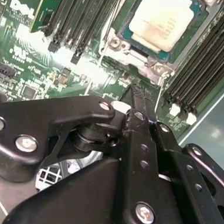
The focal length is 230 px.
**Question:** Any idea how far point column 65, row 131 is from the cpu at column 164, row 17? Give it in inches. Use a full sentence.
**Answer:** The distance from point column 65, row 131 to the cpu at column 164, row 17 is 5.4 in.

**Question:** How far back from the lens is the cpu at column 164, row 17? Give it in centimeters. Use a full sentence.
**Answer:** The depth of the cpu at column 164, row 17 is 18.7 cm.

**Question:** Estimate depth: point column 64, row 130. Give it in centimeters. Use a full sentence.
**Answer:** The range from the camera to point column 64, row 130 is 9.6 cm.

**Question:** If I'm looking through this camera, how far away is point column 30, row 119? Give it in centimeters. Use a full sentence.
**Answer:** From the lens, point column 30, row 119 is about 8.1 cm away.

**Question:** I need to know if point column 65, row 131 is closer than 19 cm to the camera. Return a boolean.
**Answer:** true

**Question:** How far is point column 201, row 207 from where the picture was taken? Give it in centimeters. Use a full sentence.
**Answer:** The z-distance from the camera to point column 201, row 207 is 7.4 cm.

